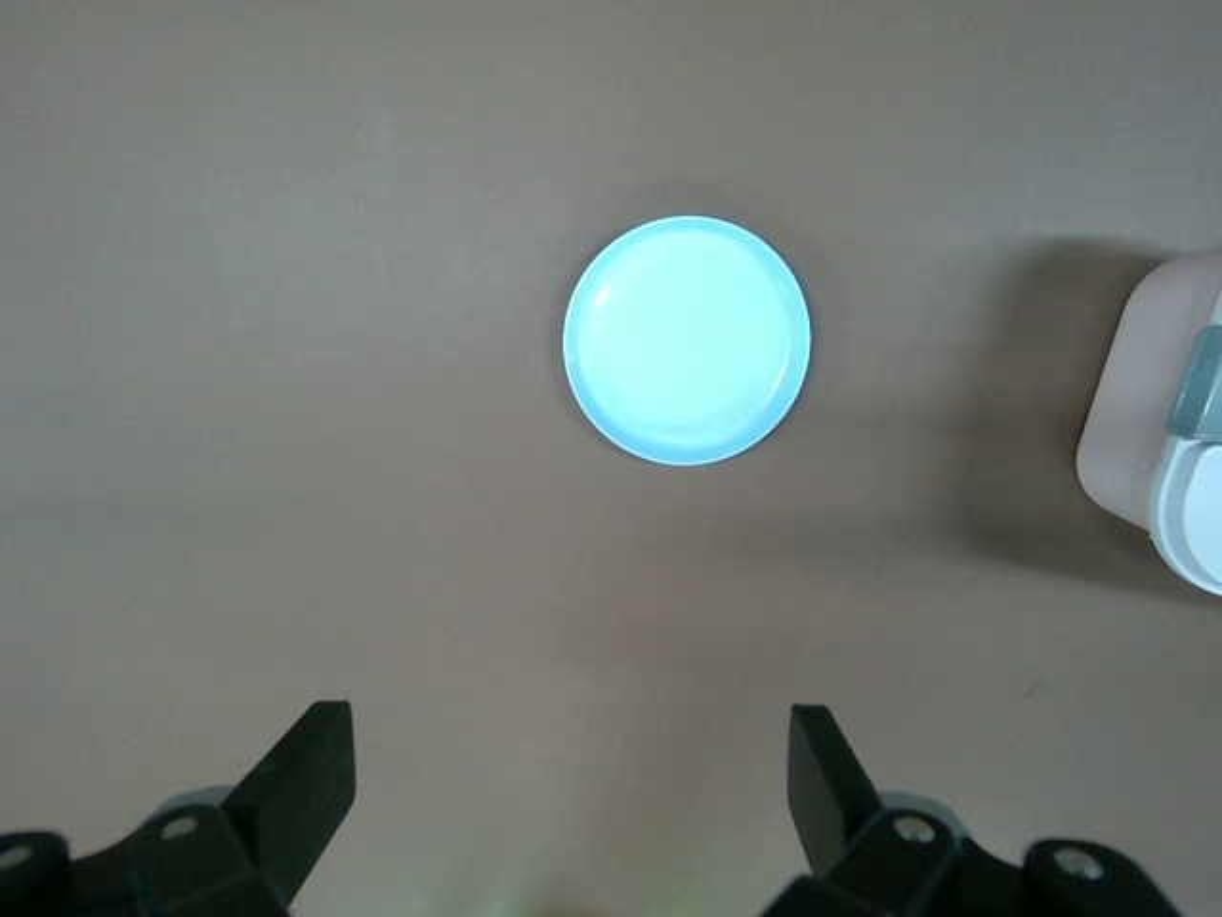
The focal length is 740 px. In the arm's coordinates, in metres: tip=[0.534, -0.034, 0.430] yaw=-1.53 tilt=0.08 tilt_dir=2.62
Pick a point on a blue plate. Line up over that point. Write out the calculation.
Blue plate: at (684, 323)
Where the gripper would land: (627, 460)
Offset right in the picture: about 0.046 m
Offset up in the picture: about 0.107 m
Picture right, in the arm's axes = (cos(yaw), sin(yaw)) = (cos(-1.53), sin(-1.53)) = (0.041, -0.999)
Picture up, in the arm's axes = (-sin(yaw), cos(yaw)) = (0.999, 0.041)
Move = offset right * picture right + offset up * picture up = 0.046 * (0.041, -0.999) + 0.107 * (0.999, 0.041) = (0.109, -0.042) m
New position = tip + move = (0.534, -0.034) + (0.109, -0.042) = (0.643, -0.076) m
Distance to move = sqrt(0.109^2 + (-0.042)^2) = 0.117 m
Lined up already (within 0.02 m)? 0.117 >= 0.02, so no
